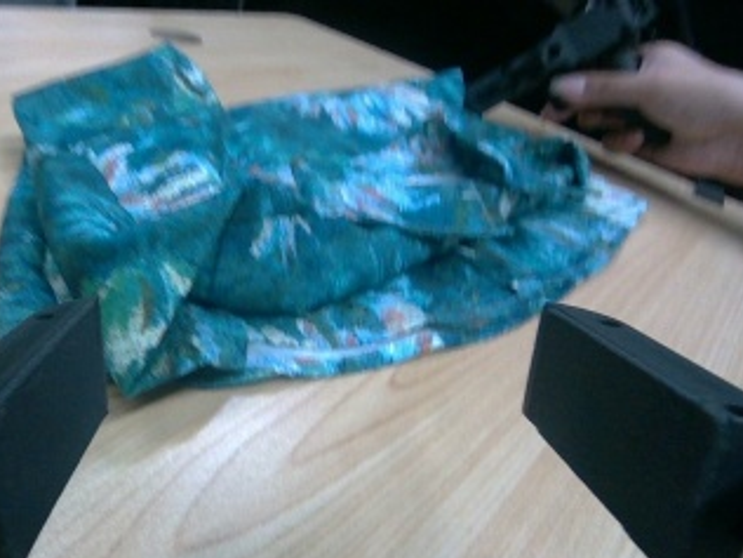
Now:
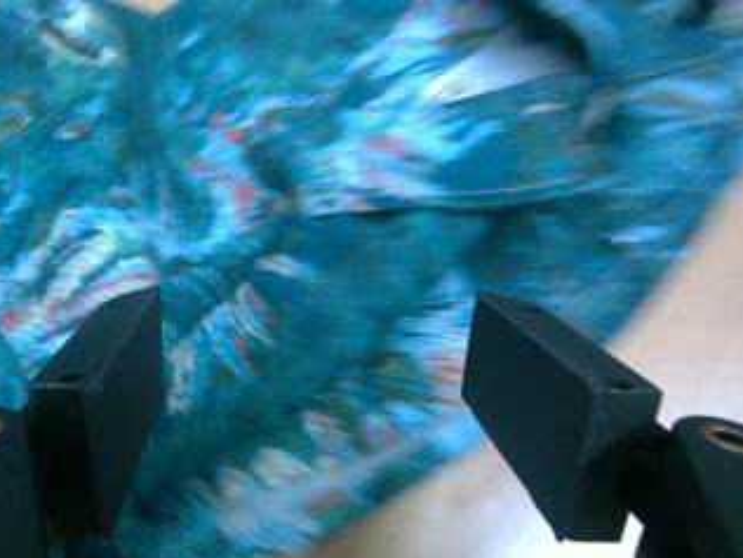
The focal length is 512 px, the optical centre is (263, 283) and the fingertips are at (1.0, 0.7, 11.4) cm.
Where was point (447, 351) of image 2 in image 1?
[397, 308]
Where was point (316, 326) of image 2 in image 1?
[318, 263]
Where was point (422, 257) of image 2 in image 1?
[388, 256]
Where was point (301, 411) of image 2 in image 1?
[297, 317]
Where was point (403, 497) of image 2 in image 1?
[357, 374]
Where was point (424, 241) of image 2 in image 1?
[392, 243]
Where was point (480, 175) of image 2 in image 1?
[428, 218]
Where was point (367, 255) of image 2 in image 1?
[356, 237]
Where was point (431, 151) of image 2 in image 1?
[399, 201]
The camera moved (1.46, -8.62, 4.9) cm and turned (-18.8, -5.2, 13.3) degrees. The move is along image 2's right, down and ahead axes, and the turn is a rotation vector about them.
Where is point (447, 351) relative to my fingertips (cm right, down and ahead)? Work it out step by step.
Same point in image 1: (397, 308)
Lens distortion: small
Without the rotation = (397, 308) rotated by (18.8, 5.2, -13.3) degrees = (438, 95)
Shift in y = 95 - 351 = -256 px
Pixels from centre = 95 - 283 = -188 px
Depth = (focal length × move down - pixels from centre × move ahead) / shift = (512 × (-8.62) - (-188) × 4.9) / (-256) = (-4413.44 - (-921.2)) / (-256) = -3492.24 / (-256) = 13.6 cm
Right of the camera = (x - centre x) × depth / focal length = (447 - 263) × 13.6 / 512 = 4.9 cm
Down from the camera = (y - centre y) × depth / focal length = (351 - 283) × 13.6 / 512 = 1.8 cm
Offset = (right, down, depth) - fingertips = (4.9, 1.8, 13.6) - (1.0, 0.7, 11.4) = (3.9, 1.1, 2.2) cm
If I closed now, would that point be between the fingertips? no
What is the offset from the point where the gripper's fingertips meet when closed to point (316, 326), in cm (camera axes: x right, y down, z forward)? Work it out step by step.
Same point in image 1: (318, 263)
Lens distortion: small
Without the rotation = (318, 263) rotated by (18.8, 5.2, -13.3) degrees = (344, 66)
Shift in y = 66 - 326 = -260 px
Pixels from centre = 66 - 283 = -217 px
Depth = (focal length × move down - pixels from centre × move ahead) / shift = (512 × (-8.62) - (-217) × 4.9) / (-260) = (-4413.44 - (-1063.3)) / (-260) = -3350.14 / (-260) = 12.9 cm
Right of the camera = (x - centre x) × depth / focal length = (316 - 263) × 12.9 / 512 = 1.3 cm
Down from the camera = (y - centre y) × depth / focal length = (326 - 283) × 12.9 / 512 = 1.1 cm
Offset = (right, down, depth) - fingertips = (1.3, 1.1, 12.9) - (1.0, 0.7, 11.4) = (0.3, 0.4, 1.5) cm
If I closed now, would that point be between the fingertips? maybe
